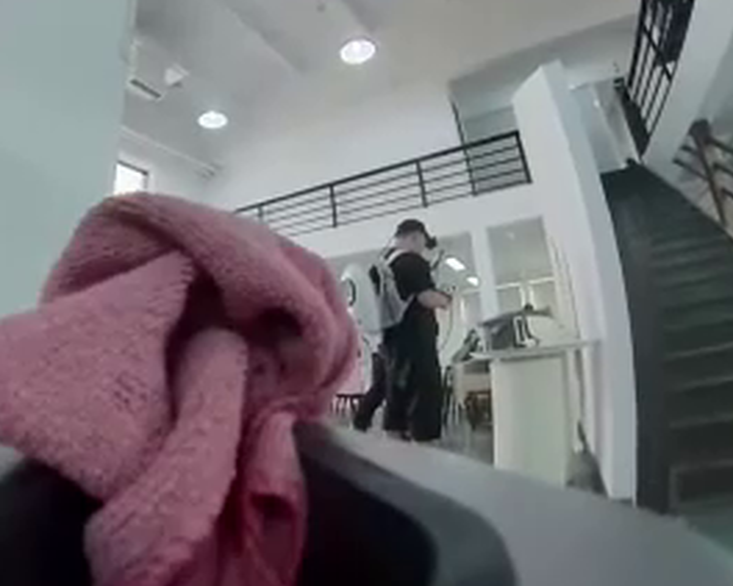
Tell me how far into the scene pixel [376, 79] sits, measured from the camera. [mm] 5734 mm
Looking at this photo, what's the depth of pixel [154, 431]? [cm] 7.7 cm
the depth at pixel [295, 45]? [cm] 534.2 cm
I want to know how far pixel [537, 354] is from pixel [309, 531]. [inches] 65.9 in
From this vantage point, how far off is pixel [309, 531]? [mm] 94 mm
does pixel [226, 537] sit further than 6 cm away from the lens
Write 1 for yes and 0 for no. 1
